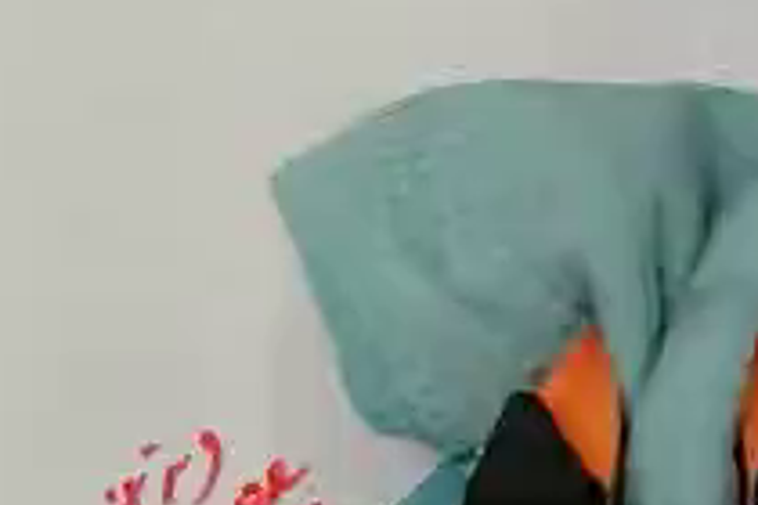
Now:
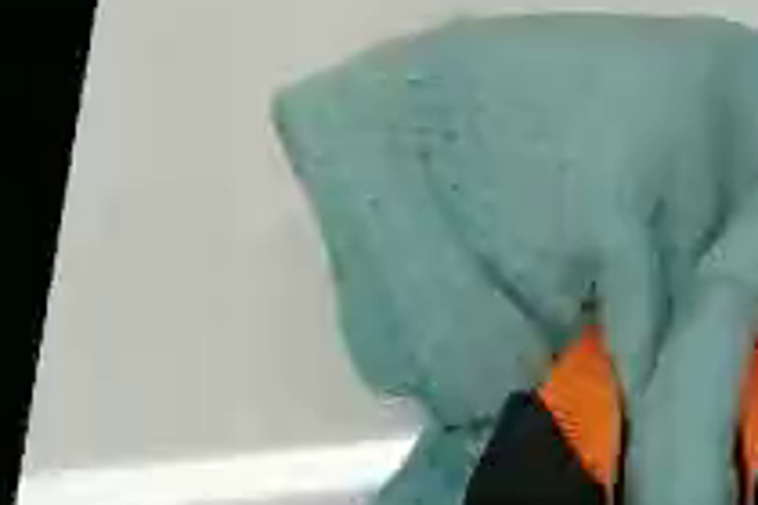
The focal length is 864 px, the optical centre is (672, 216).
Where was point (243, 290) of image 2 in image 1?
out of view
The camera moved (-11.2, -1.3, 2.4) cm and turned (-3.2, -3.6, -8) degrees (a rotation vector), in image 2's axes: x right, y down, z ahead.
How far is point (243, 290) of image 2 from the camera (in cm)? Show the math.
In image 1: out of view, so can't triangulate
Depth ≈ 23.1 cm
